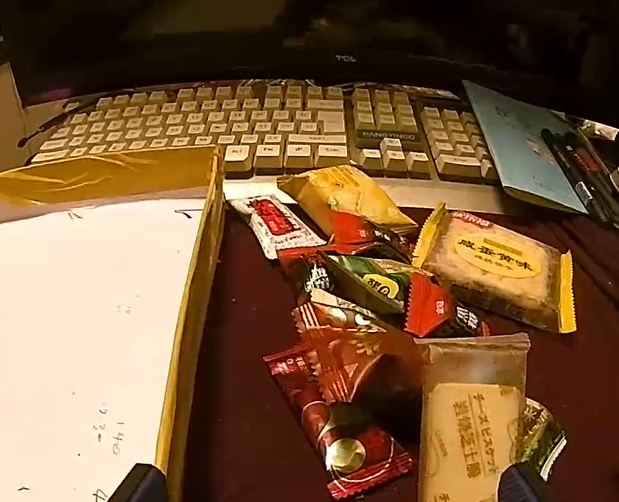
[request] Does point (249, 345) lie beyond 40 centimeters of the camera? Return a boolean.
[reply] false
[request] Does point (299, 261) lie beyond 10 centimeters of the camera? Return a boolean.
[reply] true
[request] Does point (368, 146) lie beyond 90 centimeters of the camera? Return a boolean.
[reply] false
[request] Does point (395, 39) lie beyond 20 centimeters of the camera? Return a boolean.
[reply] true
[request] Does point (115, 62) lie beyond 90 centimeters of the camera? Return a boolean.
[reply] false
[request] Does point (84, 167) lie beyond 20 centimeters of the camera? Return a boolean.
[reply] true
